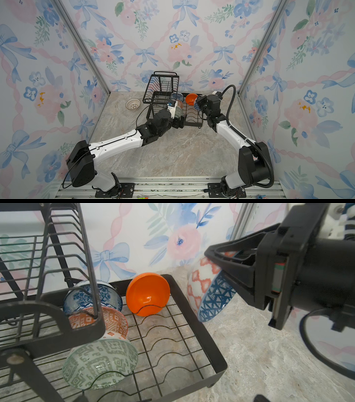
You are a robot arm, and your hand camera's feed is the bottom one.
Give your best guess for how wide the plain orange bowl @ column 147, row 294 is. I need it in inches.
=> About 4.5 inches.
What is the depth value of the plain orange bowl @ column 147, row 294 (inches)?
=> About 17.1 inches.
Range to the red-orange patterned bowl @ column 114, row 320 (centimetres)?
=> About 31.8 centimetres.
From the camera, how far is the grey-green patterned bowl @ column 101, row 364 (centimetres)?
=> About 32.9 centimetres.
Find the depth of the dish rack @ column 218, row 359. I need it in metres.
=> About 0.331 metres.
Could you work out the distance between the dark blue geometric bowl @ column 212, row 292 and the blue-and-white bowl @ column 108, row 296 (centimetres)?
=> About 24.5 centimetres.
